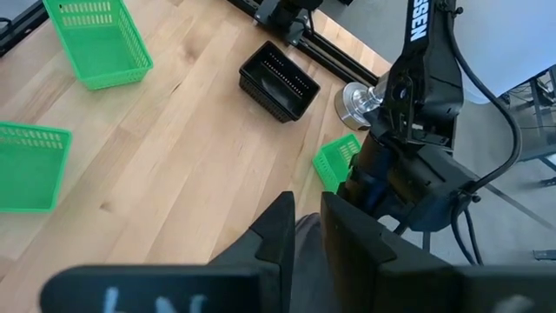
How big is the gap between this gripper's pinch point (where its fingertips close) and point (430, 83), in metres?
0.246

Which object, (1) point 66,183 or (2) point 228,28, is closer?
(1) point 66,183

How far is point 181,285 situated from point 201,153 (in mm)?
514

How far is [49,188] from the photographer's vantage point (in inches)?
15.68

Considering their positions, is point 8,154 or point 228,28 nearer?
point 8,154

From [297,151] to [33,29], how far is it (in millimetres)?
530

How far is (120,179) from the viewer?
0.450m

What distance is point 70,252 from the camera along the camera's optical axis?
389 millimetres

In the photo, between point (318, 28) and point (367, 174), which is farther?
point (318, 28)

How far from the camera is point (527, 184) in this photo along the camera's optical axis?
100.43 inches

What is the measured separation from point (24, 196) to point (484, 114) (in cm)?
337.7

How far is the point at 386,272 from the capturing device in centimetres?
5.3

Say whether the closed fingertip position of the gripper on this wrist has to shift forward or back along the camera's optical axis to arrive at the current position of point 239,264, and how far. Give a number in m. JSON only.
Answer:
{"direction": "back", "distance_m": 0.056}

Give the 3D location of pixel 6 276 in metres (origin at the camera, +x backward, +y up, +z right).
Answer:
(-0.352, -0.152, -0.346)

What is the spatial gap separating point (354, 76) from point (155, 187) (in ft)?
1.965

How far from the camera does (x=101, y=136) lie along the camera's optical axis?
45.9 centimetres

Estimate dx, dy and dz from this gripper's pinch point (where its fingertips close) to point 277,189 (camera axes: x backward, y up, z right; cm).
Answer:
(-47.0, -4.9, -1.2)

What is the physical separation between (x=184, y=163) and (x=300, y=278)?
30.1 cm

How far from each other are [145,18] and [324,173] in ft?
1.628

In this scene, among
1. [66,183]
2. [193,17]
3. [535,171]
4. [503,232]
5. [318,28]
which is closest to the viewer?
[66,183]

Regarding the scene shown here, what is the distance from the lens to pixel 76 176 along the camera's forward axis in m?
0.423

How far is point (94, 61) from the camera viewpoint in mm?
491

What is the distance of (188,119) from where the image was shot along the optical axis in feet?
1.770

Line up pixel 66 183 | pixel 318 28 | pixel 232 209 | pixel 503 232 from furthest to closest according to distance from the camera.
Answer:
pixel 503 232 > pixel 318 28 > pixel 232 209 > pixel 66 183

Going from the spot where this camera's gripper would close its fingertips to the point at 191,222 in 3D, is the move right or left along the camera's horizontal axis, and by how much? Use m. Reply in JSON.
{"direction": "left", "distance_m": 0.159}

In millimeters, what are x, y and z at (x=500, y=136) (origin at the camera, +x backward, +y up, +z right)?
(-2711, 203, 2194)

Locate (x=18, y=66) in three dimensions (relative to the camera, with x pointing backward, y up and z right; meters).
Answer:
(-0.439, 0.143, -0.413)
